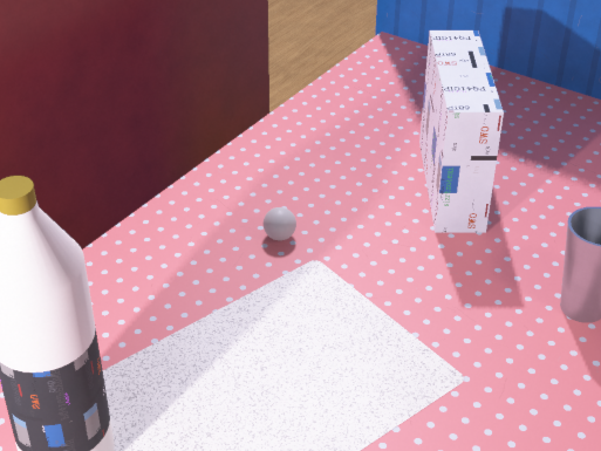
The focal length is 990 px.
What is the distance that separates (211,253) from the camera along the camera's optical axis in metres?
1.17

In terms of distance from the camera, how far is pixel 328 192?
4.144 feet

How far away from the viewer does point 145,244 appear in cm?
118.1

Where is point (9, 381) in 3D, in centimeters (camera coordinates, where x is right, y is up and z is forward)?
(-24.3, -13.0, 82.5)

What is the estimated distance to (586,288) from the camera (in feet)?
3.44

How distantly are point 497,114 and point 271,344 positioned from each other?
0.35 m

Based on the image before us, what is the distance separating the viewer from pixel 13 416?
86.1cm

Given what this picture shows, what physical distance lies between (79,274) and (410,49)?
35.64 inches

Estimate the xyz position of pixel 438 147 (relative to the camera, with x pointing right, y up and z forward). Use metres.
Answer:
(0.162, 0.092, 1.167)

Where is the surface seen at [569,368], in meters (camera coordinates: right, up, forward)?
(0.275, -0.146, 1.031)

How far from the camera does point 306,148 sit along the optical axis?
1342 millimetres

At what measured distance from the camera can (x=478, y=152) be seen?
3.701 feet

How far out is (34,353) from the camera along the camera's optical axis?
79.6 centimetres

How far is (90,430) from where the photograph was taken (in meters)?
0.88
